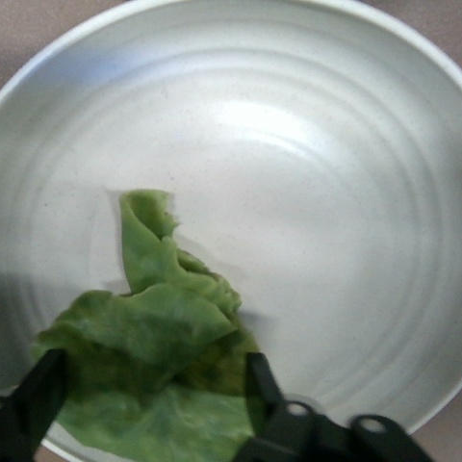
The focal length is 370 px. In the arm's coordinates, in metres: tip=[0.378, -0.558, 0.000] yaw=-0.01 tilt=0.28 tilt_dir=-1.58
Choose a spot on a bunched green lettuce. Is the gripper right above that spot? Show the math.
Bunched green lettuce: at (156, 337)
Spot straight below the gripper: (155, 376)
Error right in the picture ≈ 0.003 m
Error up in the picture ≈ 0.032 m
Picture right, in the arm's axes = (cos(yaw), sin(yaw)) = (cos(-0.01), sin(-0.01)) = (1.000, -0.010)
Picture up, in the arm's axes = (-sin(yaw), cos(yaw)) = (0.010, 1.000)
Move = error right × picture right + error up × picture up = 0.003 × (1.000, -0.010) + 0.032 × (0.010, 1.000) = (0.003, 0.032) m
New position = tip + move = (0.378, -0.558) + (0.003, 0.032) = (0.381, -0.526) m
Length of the move = √(0.003² + 0.032²) = 0.032 m
Lined up (within 0.02 m)? 0.032 ≥ 0.02, so no
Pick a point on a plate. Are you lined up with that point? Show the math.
Plate: at (300, 192)
Spot straight below the gripper: (155, 376)
Error right in the picture ≈ 0.056 m
Error up in the picture ≈ 0.082 m
Picture right, in the arm's axes = (cos(yaw), sin(yaw)) = (cos(-0.01), sin(-0.01)) = (1.000, -0.010)
Picture up, in the arm's axes = (-sin(yaw), cos(yaw)) = (0.010, 1.000)
Move = error right × picture right + error up × picture up = 0.056 × (1.000, -0.010) + 0.082 × (0.010, 1.000) = (0.057, 0.081) m
New position = tip + move = (0.378, -0.558) + (0.057, 0.081) = (0.435, -0.477) m
Length of the move = √(0.057² + 0.081²) = 0.099 m
Lined up (within 0.02 m)? 0.099 ≥ 0.02, so no
